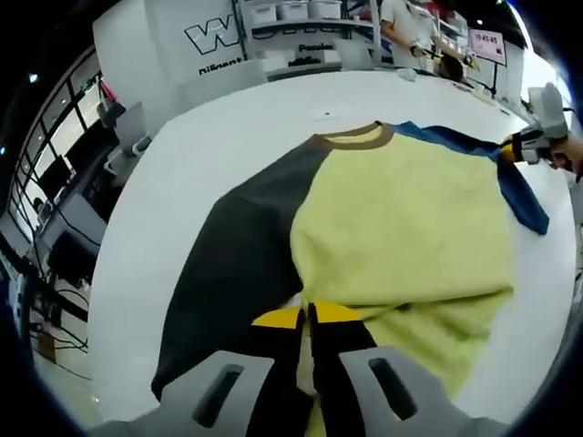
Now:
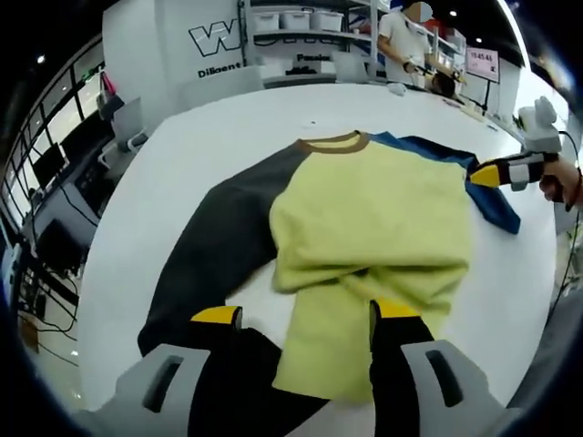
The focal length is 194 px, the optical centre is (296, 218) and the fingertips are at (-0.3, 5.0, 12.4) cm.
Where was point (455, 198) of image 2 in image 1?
[489, 197]
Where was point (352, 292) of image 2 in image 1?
[392, 328]
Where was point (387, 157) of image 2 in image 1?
[414, 151]
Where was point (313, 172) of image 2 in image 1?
[336, 173]
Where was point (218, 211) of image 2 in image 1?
[228, 227]
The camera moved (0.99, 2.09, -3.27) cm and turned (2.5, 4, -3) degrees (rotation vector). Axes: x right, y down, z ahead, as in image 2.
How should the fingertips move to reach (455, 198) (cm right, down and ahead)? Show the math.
In image 1: (489, 197)
Lens distortion: too large to triangulate
Depth by eye ≈ 18.8 cm
Right of the camera ≈ 20.7 cm
Down from the camera ≈ -2.7 cm
Offset = (right, down, depth) - fingertips = (20.7, -2.7, 18.8) - (-0.3, 5.0, 12.4) = (21.0, -7.7, 6.4) cm
Would the fingertips close on that exact spot? no
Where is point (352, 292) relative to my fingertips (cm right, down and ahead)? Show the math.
In image 1: (392, 328)
Lens distortion: too large to triangulate
Depth by eye ≈ 14.0 cm
Right of the camera ≈ 4.4 cm
Down from the camera ≈ 5.8 cm
Offset = (right, down, depth) - fingertips = (4.4, 5.8, 14.0) - (-0.3, 5.0, 12.4) = (4.7, 0.8, 1.6) cm
Would the fingertips close on that exact spot? no
